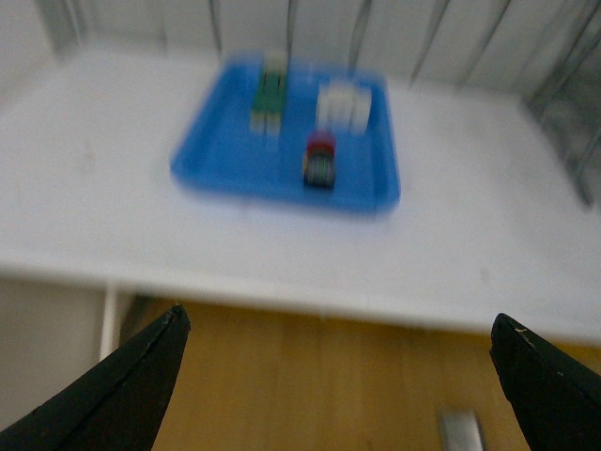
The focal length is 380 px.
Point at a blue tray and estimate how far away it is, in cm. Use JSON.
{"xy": [224, 159], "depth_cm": 48.6}
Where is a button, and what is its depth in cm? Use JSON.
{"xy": [319, 163], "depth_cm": 43.8}
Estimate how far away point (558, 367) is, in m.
0.076
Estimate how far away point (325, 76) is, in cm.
60.7
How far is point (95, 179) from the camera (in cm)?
44.2
